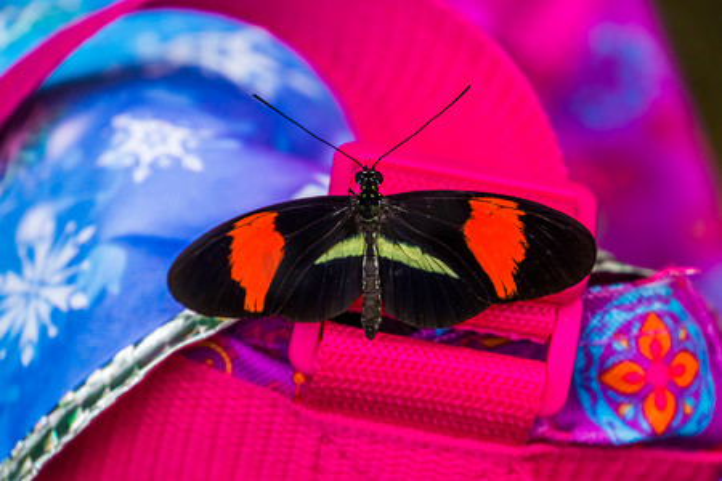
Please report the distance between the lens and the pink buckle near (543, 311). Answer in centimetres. ~17.5 cm
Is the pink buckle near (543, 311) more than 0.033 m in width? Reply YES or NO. YES
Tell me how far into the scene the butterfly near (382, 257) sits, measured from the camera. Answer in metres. ~0.177 m
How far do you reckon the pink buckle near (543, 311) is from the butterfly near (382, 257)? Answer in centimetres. ~2.8 cm
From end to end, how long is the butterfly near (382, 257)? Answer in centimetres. ~6.8 cm
